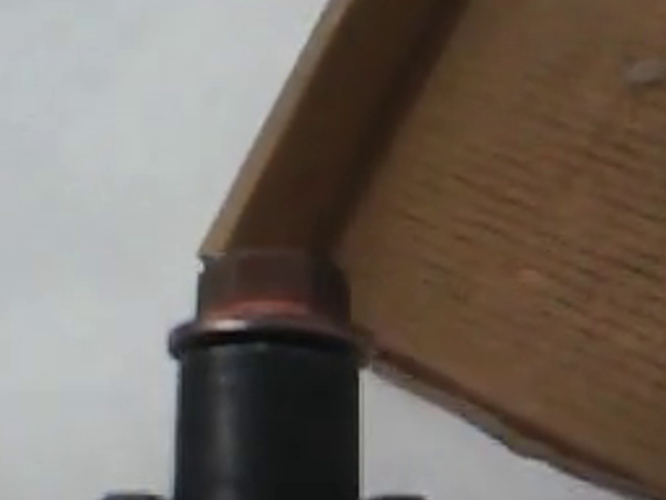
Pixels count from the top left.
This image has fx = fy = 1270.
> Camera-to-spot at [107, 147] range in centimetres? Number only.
31.4
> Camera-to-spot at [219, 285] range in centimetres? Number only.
12.2
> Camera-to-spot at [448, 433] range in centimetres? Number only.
27.3
